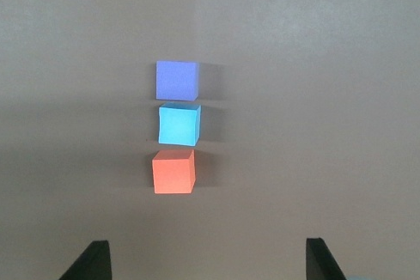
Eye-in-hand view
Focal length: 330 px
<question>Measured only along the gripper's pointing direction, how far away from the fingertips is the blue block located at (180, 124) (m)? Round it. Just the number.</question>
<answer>0.38</answer>
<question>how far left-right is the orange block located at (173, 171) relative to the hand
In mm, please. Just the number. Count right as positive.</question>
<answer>-82</answer>
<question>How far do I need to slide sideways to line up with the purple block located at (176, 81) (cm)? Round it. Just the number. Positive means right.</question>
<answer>-7</answer>
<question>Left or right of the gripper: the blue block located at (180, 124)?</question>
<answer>left</answer>
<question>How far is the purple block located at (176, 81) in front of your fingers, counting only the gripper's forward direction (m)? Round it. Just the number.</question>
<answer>0.37</answer>
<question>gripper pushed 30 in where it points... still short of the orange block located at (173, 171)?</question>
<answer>no</answer>
